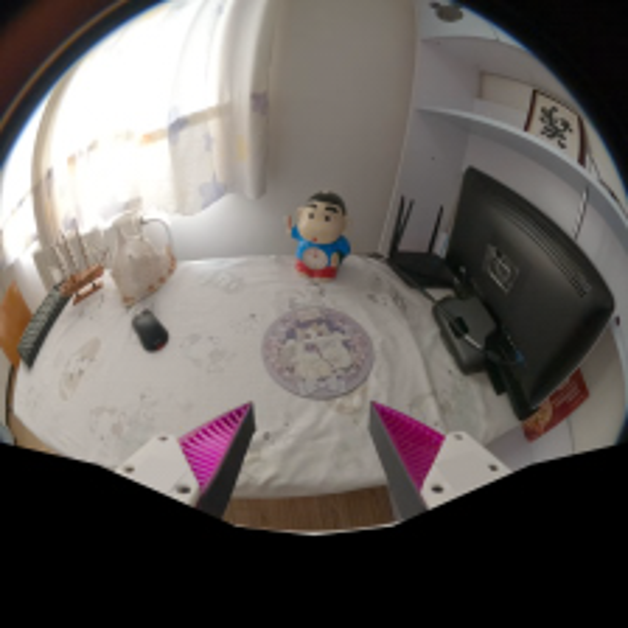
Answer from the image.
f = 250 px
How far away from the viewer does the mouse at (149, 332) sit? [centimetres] 43.9 centimetres
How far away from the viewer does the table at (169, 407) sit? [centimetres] 35.7 centimetres
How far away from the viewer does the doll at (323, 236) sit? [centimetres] 53.2 centimetres
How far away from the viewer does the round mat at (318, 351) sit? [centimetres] 48.6 centimetres
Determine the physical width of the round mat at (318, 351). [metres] 0.222 metres
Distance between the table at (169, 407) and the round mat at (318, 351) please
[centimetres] 30.9 centimetres
